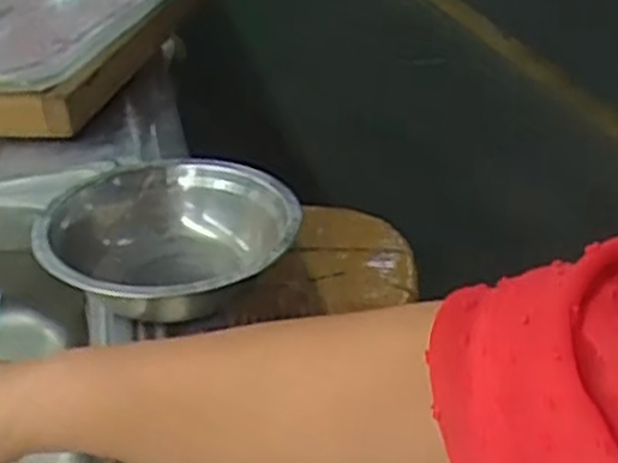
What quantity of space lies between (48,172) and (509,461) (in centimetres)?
59.2

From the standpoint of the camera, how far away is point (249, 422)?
0.34 m

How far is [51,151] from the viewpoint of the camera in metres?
0.77

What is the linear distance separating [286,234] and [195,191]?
116 millimetres

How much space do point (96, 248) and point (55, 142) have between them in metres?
0.28

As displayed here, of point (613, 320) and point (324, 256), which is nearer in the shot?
point (613, 320)

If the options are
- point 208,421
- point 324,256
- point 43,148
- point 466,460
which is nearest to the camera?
point 466,460

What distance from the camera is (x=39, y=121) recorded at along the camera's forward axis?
783mm

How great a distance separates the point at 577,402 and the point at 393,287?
0.76 metres

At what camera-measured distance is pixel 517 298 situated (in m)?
0.28

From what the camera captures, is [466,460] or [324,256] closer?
[466,460]

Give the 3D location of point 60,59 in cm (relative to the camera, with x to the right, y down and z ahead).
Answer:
(-26.3, -18.2, 88.3)

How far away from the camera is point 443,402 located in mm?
288

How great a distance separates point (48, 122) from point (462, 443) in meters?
0.60

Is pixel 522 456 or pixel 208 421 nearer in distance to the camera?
pixel 522 456

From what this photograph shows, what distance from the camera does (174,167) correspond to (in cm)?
60.9

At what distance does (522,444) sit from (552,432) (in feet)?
0.04

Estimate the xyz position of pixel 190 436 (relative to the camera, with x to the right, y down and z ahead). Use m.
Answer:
(-0.051, 0.088, 0.358)

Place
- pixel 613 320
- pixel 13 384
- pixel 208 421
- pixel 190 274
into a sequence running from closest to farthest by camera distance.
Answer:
1. pixel 613 320
2. pixel 208 421
3. pixel 13 384
4. pixel 190 274

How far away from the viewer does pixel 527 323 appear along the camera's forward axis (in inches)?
10.22

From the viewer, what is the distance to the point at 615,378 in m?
0.24

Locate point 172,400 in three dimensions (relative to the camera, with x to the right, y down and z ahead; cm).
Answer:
(-5.9, 7.2, 35.8)

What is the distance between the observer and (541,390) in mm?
249
